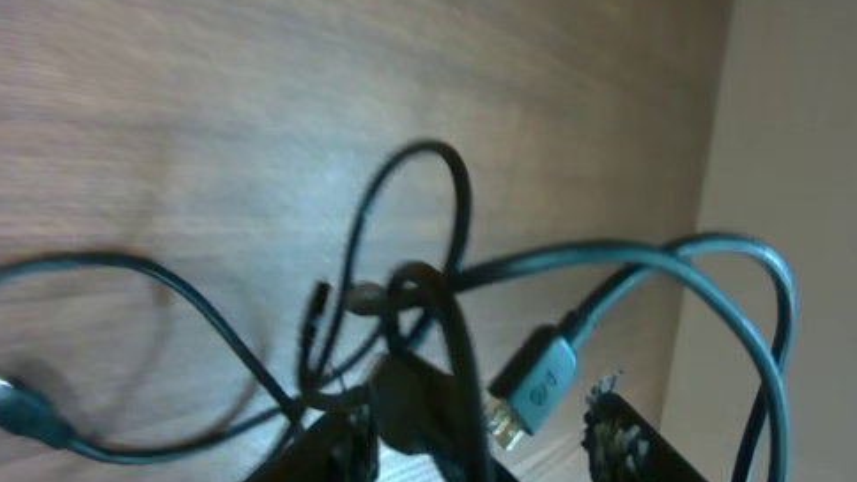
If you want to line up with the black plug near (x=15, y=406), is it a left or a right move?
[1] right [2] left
[2] left
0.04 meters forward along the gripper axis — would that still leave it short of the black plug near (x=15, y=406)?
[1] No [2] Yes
[2] Yes
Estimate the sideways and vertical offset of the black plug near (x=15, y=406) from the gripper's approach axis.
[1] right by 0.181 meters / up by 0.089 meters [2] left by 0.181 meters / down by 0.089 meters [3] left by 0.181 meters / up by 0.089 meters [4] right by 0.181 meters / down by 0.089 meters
[2] left by 0.181 meters / down by 0.089 meters
